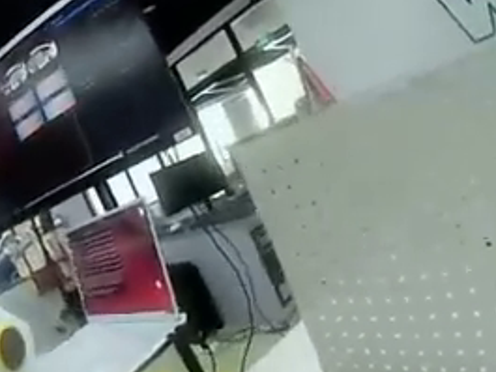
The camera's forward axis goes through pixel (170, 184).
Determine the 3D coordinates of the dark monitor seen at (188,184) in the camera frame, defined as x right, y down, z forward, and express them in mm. [-37, -52, 3030]
